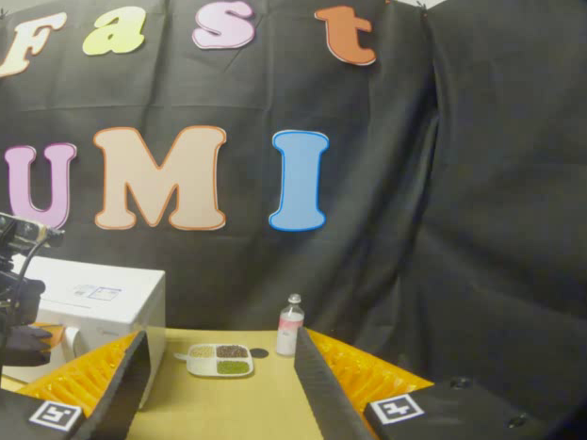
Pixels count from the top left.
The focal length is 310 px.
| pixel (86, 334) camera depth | 34.9 cm |
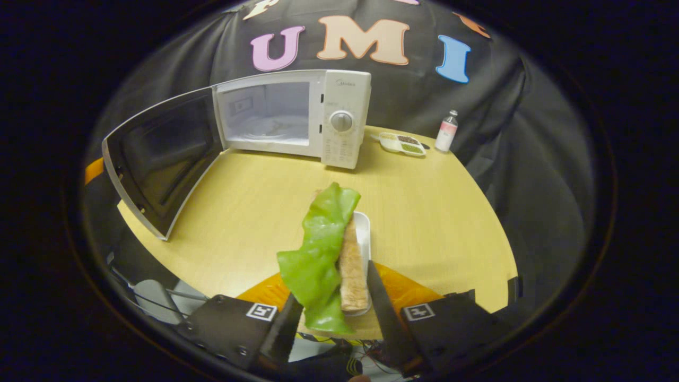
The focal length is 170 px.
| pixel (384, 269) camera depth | 12.6 cm |
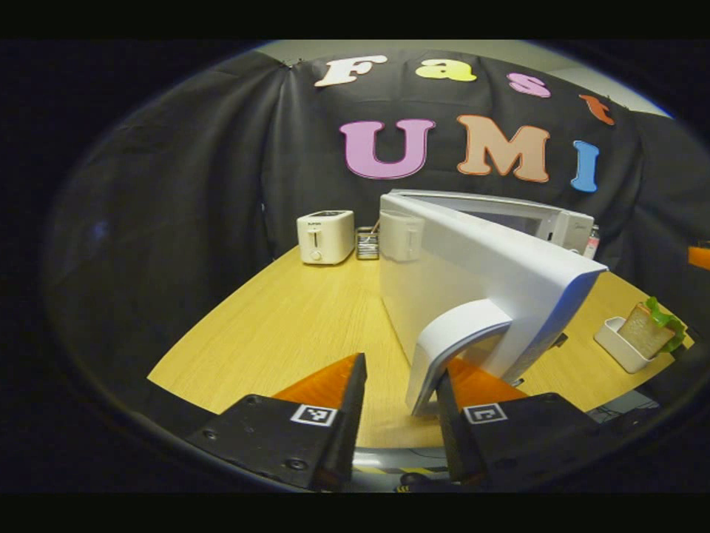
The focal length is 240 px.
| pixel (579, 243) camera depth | 29.4 cm |
